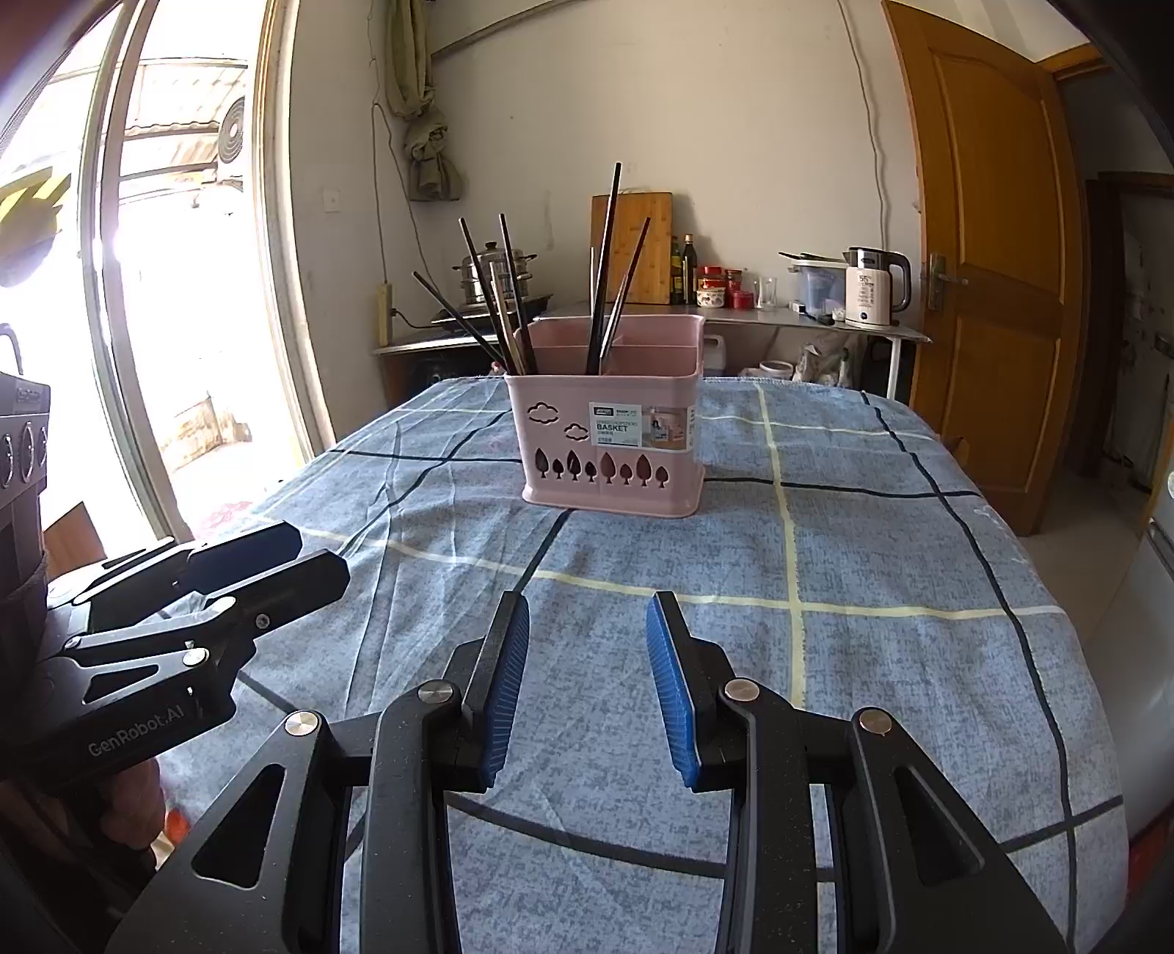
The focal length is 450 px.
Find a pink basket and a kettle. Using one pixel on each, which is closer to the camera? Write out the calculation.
Pink basket: pixel (613, 442), depth ≈ 33.4 cm
Kettle: pixel (870, 303), depth ≈ 100.4 cm
Compare the depths: 33.4 < 100.4
Closer: pink basket
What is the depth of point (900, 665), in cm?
18.8
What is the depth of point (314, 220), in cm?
109.3
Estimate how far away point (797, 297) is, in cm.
143.9
